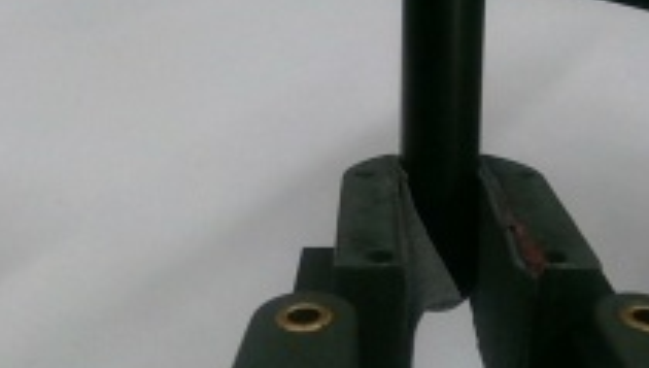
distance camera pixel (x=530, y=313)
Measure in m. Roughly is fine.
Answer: The depth of pixel (x=530, y=313) is 0.07 m.
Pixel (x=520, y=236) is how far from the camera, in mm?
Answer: Relative to the camera, pixel (x=520, y=236) sits at a depth of 82 mm.
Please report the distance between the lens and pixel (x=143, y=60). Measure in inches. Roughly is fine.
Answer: Measured from the camera, pixel (x=143, y=60) is 12 in away.
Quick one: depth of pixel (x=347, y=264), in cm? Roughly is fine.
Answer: Looking through the camera, pixel (x=347, y=264) is about 8 cm away.
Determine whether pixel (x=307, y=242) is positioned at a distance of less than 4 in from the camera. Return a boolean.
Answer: false
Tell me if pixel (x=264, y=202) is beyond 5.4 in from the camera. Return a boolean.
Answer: true
